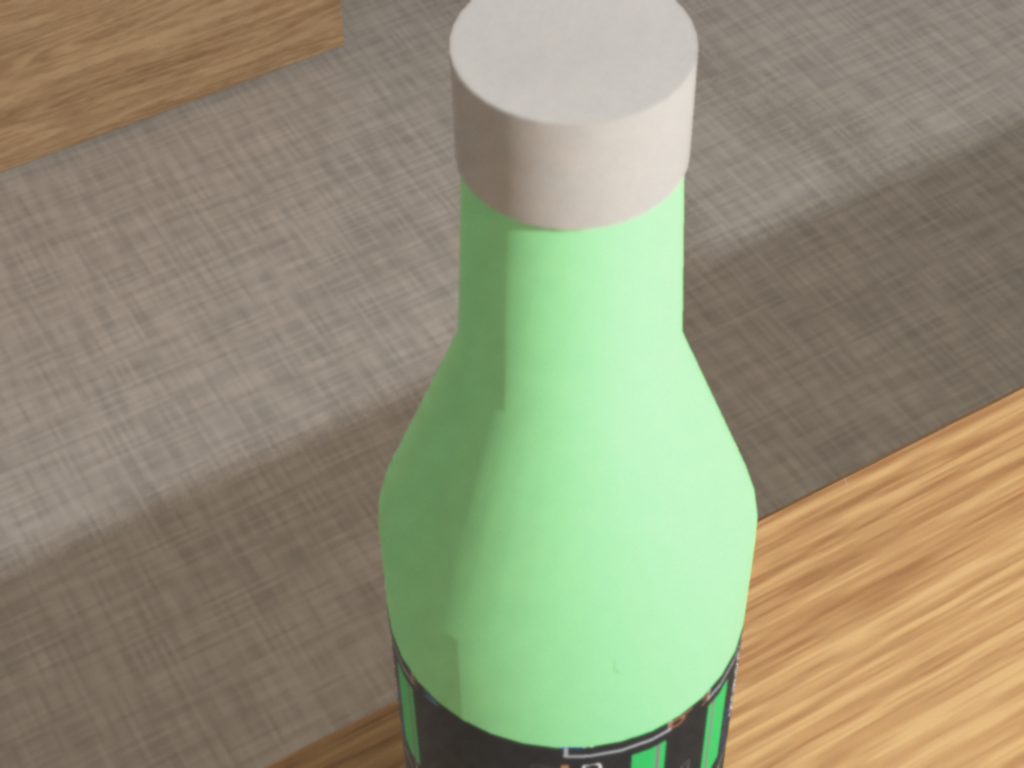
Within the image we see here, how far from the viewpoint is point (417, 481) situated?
0.913 ft

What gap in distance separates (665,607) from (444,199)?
45.95 inches

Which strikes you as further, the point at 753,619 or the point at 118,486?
the point at 118,486

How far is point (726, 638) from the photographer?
11.58 inches

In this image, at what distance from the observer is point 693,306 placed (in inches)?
53.15

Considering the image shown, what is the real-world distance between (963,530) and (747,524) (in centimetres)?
19.0

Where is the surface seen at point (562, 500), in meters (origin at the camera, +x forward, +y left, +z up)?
(0.262, -0.007, -0.016)

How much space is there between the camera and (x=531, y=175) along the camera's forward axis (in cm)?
22.3

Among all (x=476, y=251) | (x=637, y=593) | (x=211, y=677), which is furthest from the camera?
(x=211, y=677)

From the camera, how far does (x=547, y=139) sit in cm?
21.8

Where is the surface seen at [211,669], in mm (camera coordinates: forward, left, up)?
(1155, 186, -177)

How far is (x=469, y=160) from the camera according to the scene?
0.230 meters

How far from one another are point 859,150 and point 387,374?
42.5 cm

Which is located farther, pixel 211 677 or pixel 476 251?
pixel 211 677

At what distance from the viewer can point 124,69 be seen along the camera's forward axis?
144.5 centimetres

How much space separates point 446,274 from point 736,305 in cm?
21.3

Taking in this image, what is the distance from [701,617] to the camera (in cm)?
28.0

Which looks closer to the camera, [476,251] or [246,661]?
[476,251]

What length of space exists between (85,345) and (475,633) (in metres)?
1.099

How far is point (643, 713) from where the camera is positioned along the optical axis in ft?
0.953

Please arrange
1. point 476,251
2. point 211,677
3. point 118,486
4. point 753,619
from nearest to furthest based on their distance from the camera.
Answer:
point 476,251 → point 753,619 → point 211,677 → point 118,486

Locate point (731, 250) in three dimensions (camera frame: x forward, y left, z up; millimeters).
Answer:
(1387, -163, 99)

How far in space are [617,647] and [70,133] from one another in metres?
1.259
